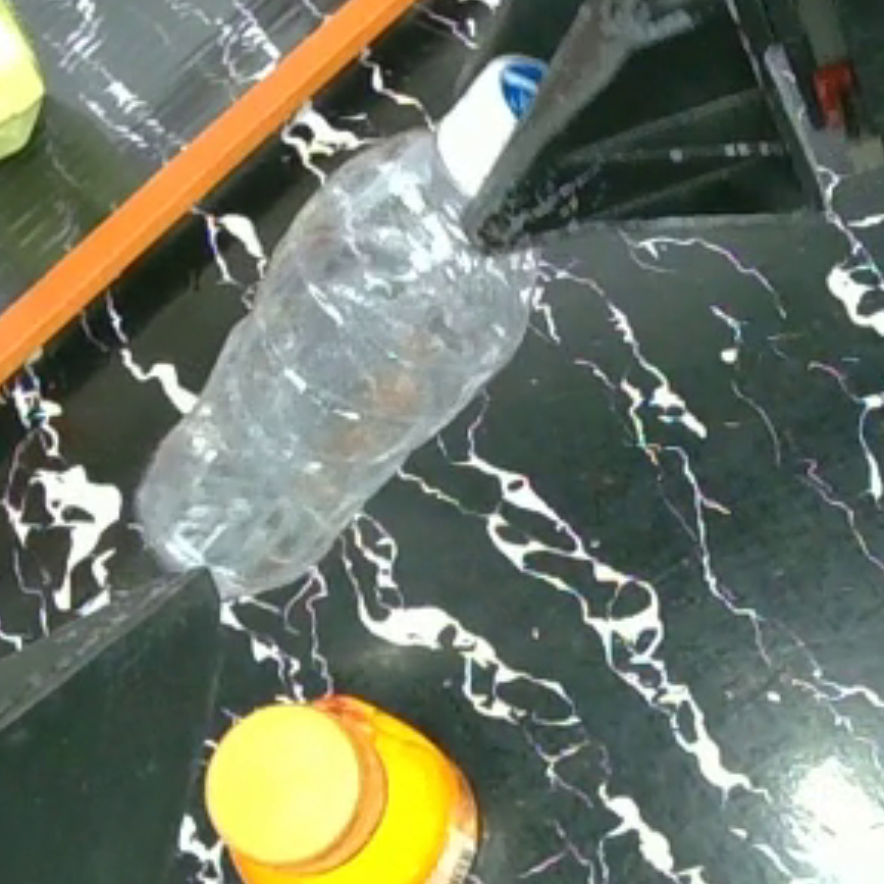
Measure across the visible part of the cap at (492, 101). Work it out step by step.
True size ≈ 3.0 cm
Opposite edges: (449, 172), (520, 58)
Size in the image = √((520 − 449)² + (172 − 58)²) = 134 px
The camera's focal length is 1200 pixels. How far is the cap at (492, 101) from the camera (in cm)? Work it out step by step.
Depth = focal length × true size ÷ size in the image = 1200 × 3.0 ÷ 134 = 26.9 cm
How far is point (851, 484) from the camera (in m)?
0.44
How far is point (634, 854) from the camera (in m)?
0.39
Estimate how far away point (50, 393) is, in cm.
47.6
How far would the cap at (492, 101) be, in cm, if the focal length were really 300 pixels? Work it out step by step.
Depth = focal length × true size ÷ size in the image = 300 × 3.0 ÷ 134 = 6.7 cm
